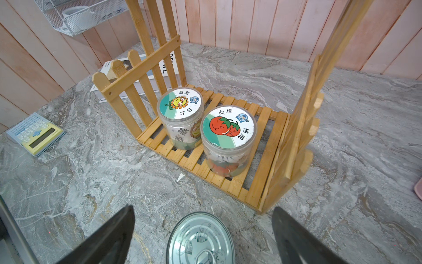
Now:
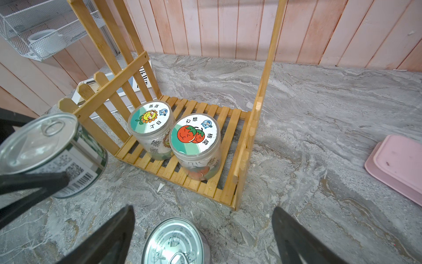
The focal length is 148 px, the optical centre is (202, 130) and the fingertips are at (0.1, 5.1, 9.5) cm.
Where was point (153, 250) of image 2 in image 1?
[178, 241]
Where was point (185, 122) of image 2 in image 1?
[218, 113]
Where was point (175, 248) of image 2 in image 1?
[203, 244]
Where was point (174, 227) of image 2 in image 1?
[201, 222]
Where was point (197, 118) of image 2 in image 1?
[232, 110]
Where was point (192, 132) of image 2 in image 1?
[226, 124]
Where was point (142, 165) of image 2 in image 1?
[164, 152]
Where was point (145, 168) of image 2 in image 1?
[167, 156]
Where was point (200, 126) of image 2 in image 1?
[235, 119]
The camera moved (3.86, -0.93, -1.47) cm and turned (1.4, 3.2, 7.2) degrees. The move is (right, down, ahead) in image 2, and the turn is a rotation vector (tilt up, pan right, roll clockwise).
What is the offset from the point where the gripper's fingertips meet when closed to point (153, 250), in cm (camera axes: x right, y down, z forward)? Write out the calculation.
Same point in image 1: (178, 241)
Lens distortion: small
Corrected for the turn = (178, 241) rotated by (-1.4, -3.2, -7.2) degrees = (184, 250)
Disparity in x = 184 − 153 = 31 px
Pixels from centre = 184 − 202 = -18 px
Depth = (focal length × move right − pixels from centre × move ahead) ÷ disparity = (148 × 3.86 − (-18) × (-1.47)) ÷ 31 = (571.28 − 26.46) ÷ 31 = 544.82 ÷ 31 = 17.6 cm
Right of the camera ≈ -5.8 cm
Down from the camera ≈ 13.4 cm
From the fingertips = (right, down, depth) − fingertips = (-5.8, 13.4, 17.6) − (0.1, 5.1, 9.5) = (-5.9, 8.3, 8.1) cm
Is that point where the fingertips would close? no
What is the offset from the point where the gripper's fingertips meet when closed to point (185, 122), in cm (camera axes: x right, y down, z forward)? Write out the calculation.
Same point in image 1: (218, 113)
Lens distortion: small
Corrected for the turn = (218, 113) rotated by (-1.4, -3.2, -7.2) degrees = (208, 115)
Disparity in x = 208 − 185 = 23 px
Pixels from centre = 208 − 202 = 6 px
Depth = (focal length × move right − pixels from centre × move ahead) ÷ disparity = (148 × 3.86 − 6 × (-1.47)) ÷ 23 = (571.28 − (-8.82)) ÷ 23 = 580.1 ÷ 23 = 25.2 cm
Right of the camera ≈ -2.9 cm
Down from the camera ≈ -1.2 cm
From the fingertips = (right, down, depth) − fingertips = (-2.9, -1.2, 25.2) − (0.1, 5.1, 9.5) = (-3.0, -6.3, 15.7) cm
Is that point where the fingertips would close? no
